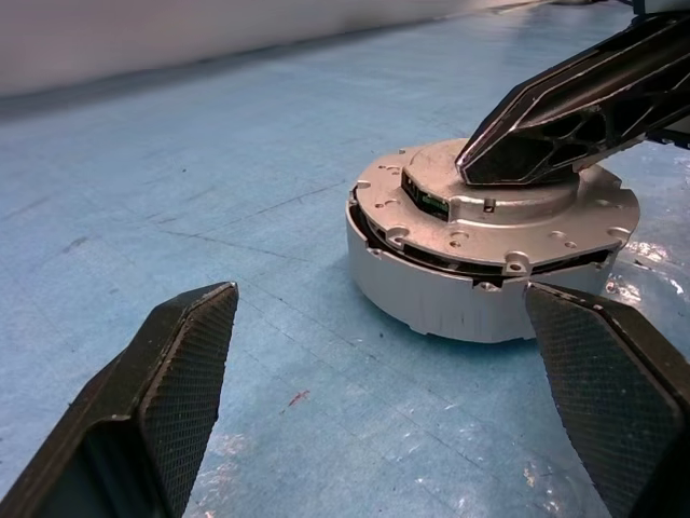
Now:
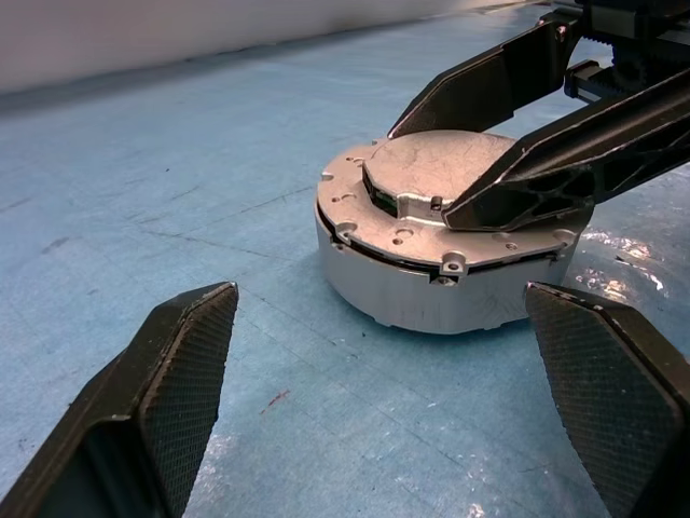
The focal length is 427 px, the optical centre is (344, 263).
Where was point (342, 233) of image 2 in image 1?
moved
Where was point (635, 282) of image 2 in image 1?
[654, 286]
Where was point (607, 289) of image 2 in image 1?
[626, 293]
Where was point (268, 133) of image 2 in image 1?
[283, 134]
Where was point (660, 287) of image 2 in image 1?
[680, 292]
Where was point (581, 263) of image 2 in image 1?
hidden
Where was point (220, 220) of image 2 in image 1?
[237, 221]
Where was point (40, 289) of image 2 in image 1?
[62, 288]
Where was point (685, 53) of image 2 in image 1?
moved
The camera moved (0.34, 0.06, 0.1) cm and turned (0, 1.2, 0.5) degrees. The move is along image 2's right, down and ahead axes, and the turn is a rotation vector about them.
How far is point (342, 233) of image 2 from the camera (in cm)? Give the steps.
Same point in image 1: it moved, so can't triangulate
Estimated depth: about 13.9 cm
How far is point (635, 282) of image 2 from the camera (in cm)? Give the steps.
Same point in image 1: (654, 286)
Lens distortion: small
With the camera's turn undone = (654, 286) rotated by (0, -1.2, -0.5) degrees = (641, 283)
Shift in x = 641 - 635 = 6 px, too small to triangulate
Estimated depth: about 16.1 cm
